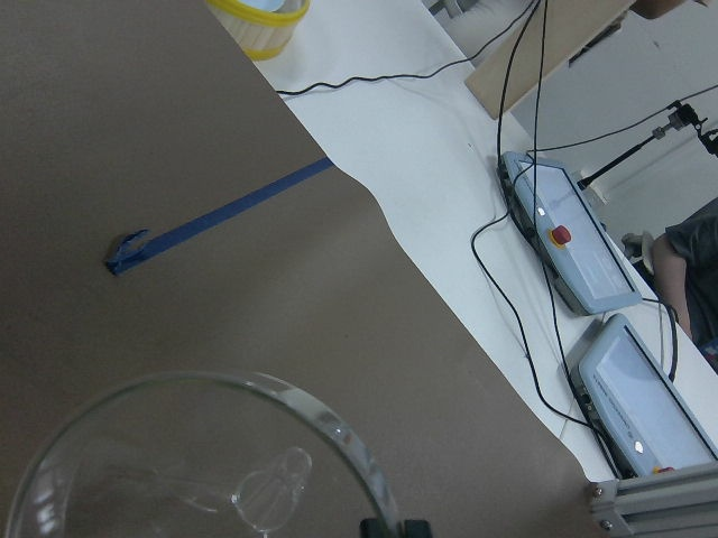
- pixel (145, 517) depth value: 22.6cm
- camera range to pixel (160, 313): 29.8cm
- pixel (148, 63) observed depth: 38.2cm
- pixel (469, 44)/pixel (125, 121) farther from lens: pixel (469, 44)
- estimated depth of pixel (420, 383): 39.3cm
